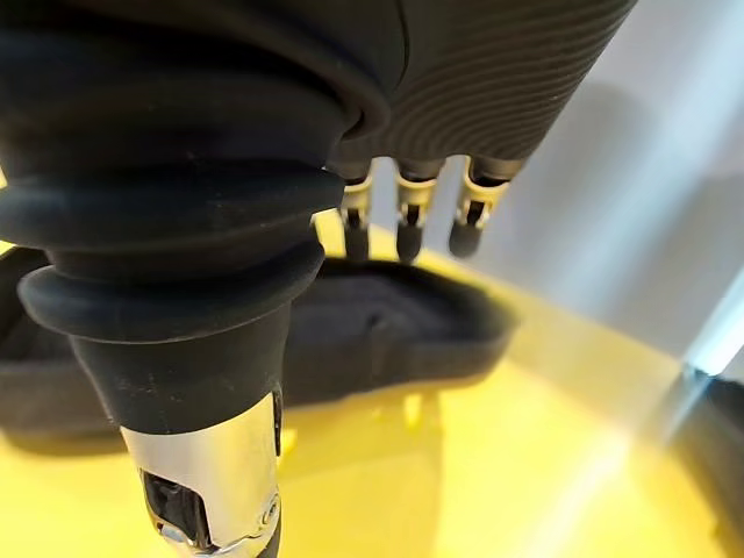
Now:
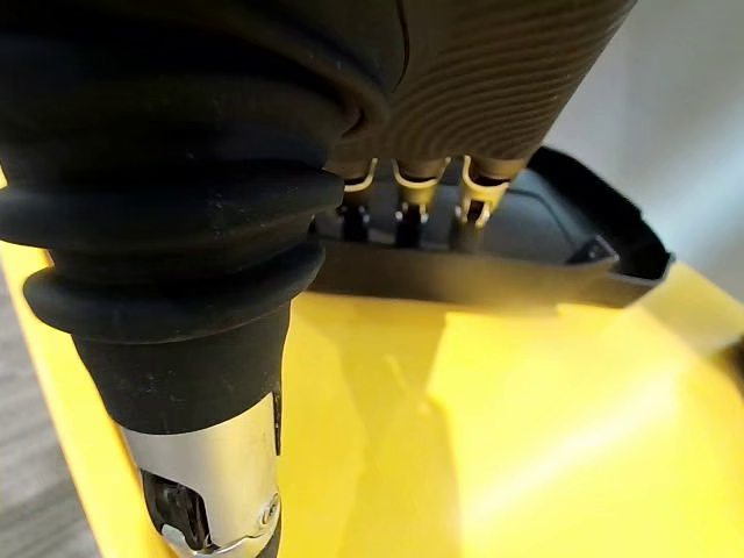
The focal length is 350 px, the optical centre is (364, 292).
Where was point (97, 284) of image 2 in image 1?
on the gripper
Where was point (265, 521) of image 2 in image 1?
on the gripper
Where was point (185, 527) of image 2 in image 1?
on the gripper
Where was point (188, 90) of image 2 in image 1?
on the gripper
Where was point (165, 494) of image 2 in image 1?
on the gripper
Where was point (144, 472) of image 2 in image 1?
on the gripper
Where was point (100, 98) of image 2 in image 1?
on the gripper
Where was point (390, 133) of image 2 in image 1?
on the gripper
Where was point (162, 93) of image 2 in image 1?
on the gripper
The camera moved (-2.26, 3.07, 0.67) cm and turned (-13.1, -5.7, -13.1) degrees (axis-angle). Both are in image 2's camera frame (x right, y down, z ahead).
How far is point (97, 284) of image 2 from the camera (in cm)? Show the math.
Match in image 1: it moves with the camera, so can't triangulate
Estimated depth ≈ 5.4 cm
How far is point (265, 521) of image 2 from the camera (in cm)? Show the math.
Match in image 1: it moves with the camera, so can't triangulate
Estimated depth ≈ 8.2 cm
